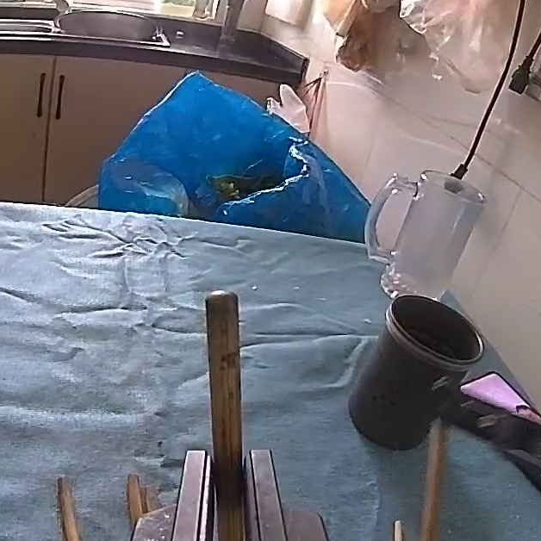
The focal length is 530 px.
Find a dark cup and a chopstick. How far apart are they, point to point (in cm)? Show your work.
Dark cup: pixel (388, 423), depth ≈ 40.0 cm
Chopstick: pixel (63, 485), depth ≈ 31.1 cm
Offset across the image ≈ 23.1 cm
Depth offset = 40.0 - 31.1 = 8.9 cm
Total distance = √(offset across the image² + depth offset²) = √(23.1² + 8.9²) = 24.8 cm
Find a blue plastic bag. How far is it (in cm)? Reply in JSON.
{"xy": [207, 155], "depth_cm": 86.9}
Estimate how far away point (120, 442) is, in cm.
35.6
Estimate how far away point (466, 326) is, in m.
0.40
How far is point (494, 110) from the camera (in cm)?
70.6
